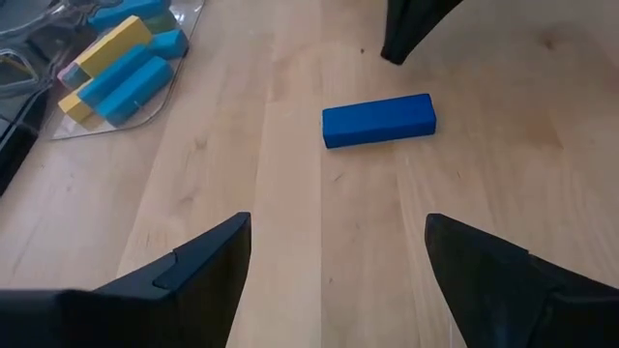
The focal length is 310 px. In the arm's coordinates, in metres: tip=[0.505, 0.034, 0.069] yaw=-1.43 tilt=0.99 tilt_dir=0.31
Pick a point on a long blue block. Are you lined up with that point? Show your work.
Long blue block: at (93, 93)
Spot straight below the gripper: (364, 287)
Offset right in the picture ≈ -0.228 m
Offset up in the picture ≈ 0.184 m
Picture right, in the arm's axes = (cos(yaw), sin(yaw)) = (cos(-1.43), sin(-1.43)) = (0.140, -0.990)
Picture up, in the arm's axes = (-sin(yaw), cos(yaw)) = (0.990, 0.140)
Move = offset right × picture right + offset up × picture up = -0.228 × (0.140, -0.990) + 0.184 × (0.990, 0.140) = (0.150, 0.251) m
Goal = tip + move = (0.505, 0.034) + (0.150, 0.251) = (0.655, 0.285) m
Length of the move = √(0.150² + 0.251²) = 0.292 m
Lined up (within 0.02 m)? 0.292 ≥ 0.02, so no
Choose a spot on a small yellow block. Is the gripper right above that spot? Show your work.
Small yellow block: at (130, 34)
Spot straight below the gripper: (364, 287)
Offset right in the picture ≈ -0.195 m
Offset up in the picture ≈ 0.240 m
Picture right, in the arm's axes = (cos(yaw), sin(yaw)) = (cos(-1.43), sin(-1.43)) = (0.140, -0.990)
Picture up, in the arm's axes = (-sin(yaw), cos(yaw)) = (0.990, 0.140)
Move = offset right × picture right + offset up × picture up = -0.195 × (0.140, -0.990) + 0.240 × (0.990, 0.140) = (0.210, 0.227) m
Goal = tip + move = (0.505, 0.034) + (0.210, 0.227) = (0.715, 0.261) m
Length of the move = √(0.210² + 0.227²) = 0.309 m
Lined up (within 0.02 m)? 0.309 ≥ 0.02, so no
